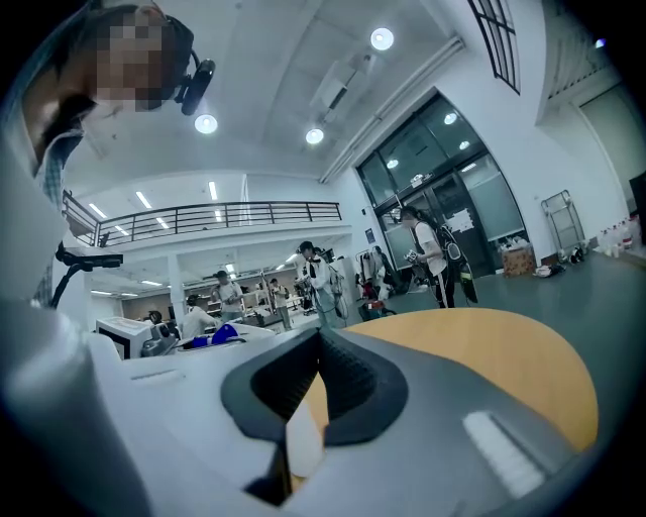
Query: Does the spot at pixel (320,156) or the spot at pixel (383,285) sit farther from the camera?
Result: the spot at pixel (320,156)
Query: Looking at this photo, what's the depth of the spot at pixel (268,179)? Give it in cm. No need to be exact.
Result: ~376 centimeters
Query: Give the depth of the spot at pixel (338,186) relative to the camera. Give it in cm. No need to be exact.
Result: ~441 centimeters
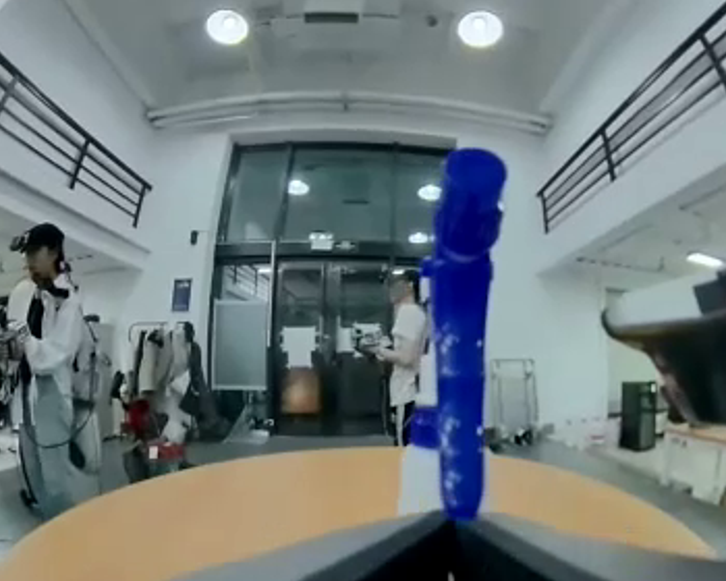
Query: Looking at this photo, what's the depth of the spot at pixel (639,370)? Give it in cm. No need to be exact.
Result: ~312 centimeters
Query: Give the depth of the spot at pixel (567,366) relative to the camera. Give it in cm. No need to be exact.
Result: ~316 centimeters
